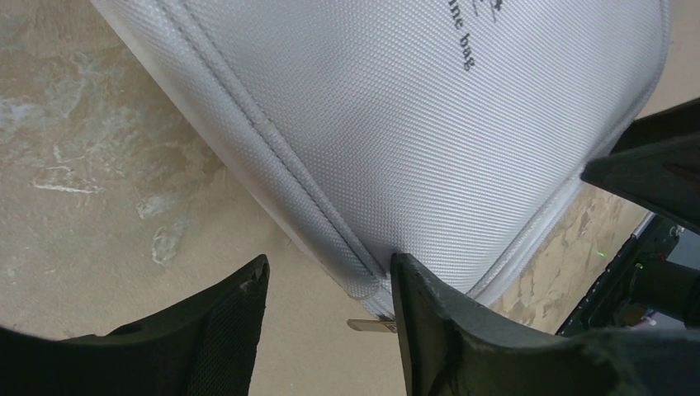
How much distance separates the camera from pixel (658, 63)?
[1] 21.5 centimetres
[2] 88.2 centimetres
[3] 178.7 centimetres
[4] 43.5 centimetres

[1] 21.5 centimetres

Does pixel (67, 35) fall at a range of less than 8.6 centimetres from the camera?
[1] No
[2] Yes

[1] No

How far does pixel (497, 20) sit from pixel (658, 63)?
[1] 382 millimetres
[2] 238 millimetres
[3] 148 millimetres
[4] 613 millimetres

[3] 148 millimetres

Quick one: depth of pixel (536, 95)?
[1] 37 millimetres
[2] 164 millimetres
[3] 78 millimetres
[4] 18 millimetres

[2] 164 millimetres

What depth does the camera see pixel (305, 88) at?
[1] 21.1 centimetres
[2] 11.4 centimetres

[2] 11.4 centimetres

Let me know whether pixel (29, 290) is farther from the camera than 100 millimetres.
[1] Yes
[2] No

[1] Yes

